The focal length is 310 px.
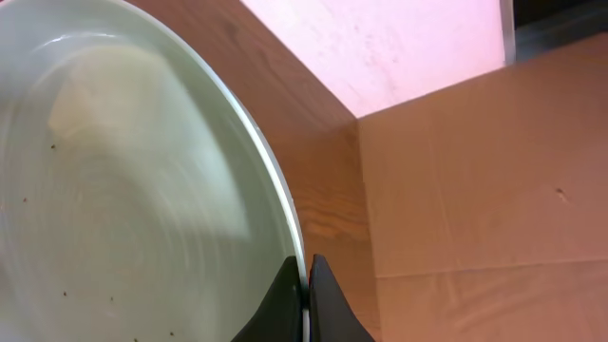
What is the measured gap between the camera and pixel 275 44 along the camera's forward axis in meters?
0.566

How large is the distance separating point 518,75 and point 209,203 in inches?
27.98

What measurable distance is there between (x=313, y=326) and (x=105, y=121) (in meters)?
0.107

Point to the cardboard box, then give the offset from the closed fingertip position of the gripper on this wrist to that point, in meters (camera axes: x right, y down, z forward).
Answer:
(474, 189), offset (0.333, 0.004, 0.495)

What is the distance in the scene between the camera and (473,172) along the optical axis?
60.0 centimetres

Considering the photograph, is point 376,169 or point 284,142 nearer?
point 284,142

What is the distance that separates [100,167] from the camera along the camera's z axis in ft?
0.404

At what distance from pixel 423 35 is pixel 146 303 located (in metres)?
0.623

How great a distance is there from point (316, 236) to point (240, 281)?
0.409 metres

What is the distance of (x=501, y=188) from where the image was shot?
0.563m

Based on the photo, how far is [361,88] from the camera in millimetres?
713

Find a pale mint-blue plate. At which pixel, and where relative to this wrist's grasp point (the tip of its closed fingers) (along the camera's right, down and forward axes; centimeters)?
(123, 189), offset (-7.1, -2.7, 2.8)

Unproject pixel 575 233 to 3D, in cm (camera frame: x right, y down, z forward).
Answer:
(43.2, 10.0, 48.1)

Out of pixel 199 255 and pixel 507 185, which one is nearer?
pixel 199 255

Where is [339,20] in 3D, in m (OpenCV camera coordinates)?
(0.068, -0.265, 0.545)

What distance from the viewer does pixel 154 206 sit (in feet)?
0.393

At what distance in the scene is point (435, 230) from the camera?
60.7 cm

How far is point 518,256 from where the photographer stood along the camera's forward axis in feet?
1.687

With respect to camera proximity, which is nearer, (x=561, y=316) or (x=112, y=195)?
(x=112, y=195)
